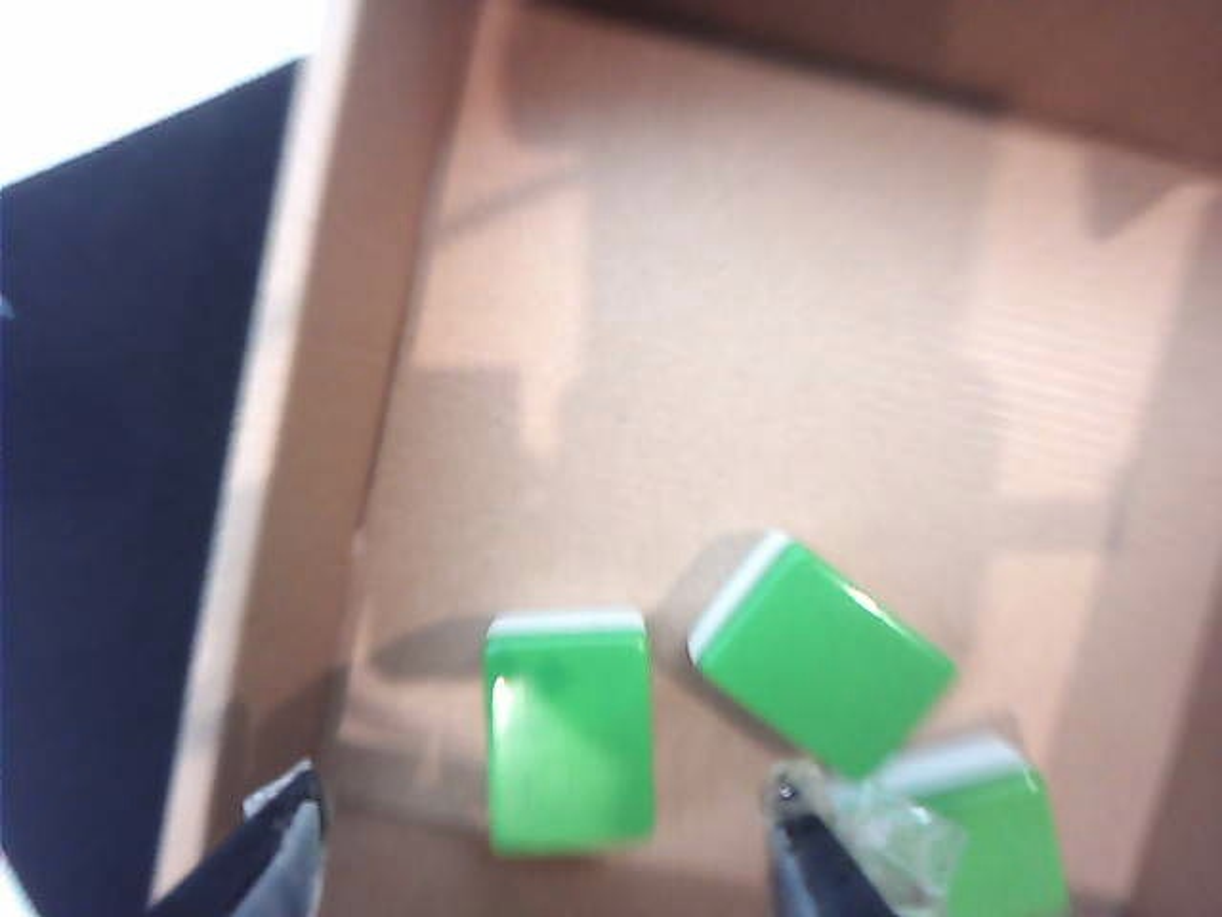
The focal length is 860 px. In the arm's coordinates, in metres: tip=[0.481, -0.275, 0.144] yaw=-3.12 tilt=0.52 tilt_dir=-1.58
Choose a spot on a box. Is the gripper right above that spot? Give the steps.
Box: at (631, 295)
Spot straight below the gripper: (571, 662)
Offset right in the picture: about 0.011 m
Offset up in the picture: about 0.074 m
Picture right, in the arm's axes = (cos(yaw), sin(yaw)) = (cos(-3.12), sin(-3.12)) = (-1.000, -0.022)
Picture up, in the arm's axes = (-sin(yaw), cos(yaw)) = (0.022, -1.000)
Move = offset right * picture right + offset up * picture up = 0.011 * (-1.000, -0.022) + 0.074 * (0.022, -1.000) = (-0.009, -0.074) m
New position = tip + move = (0.481, -0.275) + (-0.009, -0.074) = (0.472, -0.349) m
Length of the move = sqrt((-0.009)^2 + (-0.074)^2) = 0.075 m
Lined up (within 0.02 m)? 0.075 >= 0.02, so no
